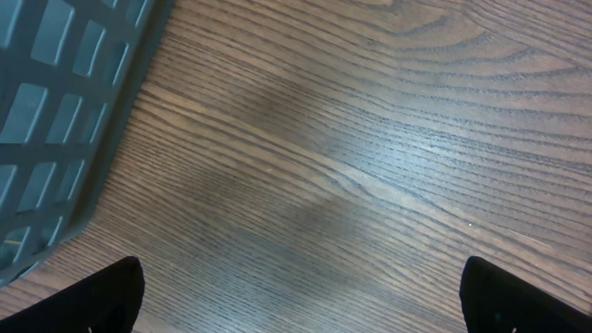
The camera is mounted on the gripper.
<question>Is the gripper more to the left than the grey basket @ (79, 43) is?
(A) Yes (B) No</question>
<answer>B</answer>
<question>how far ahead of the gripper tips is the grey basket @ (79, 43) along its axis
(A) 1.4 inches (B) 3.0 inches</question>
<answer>B</answer>
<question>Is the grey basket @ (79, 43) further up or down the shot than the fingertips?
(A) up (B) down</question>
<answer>A</answer>
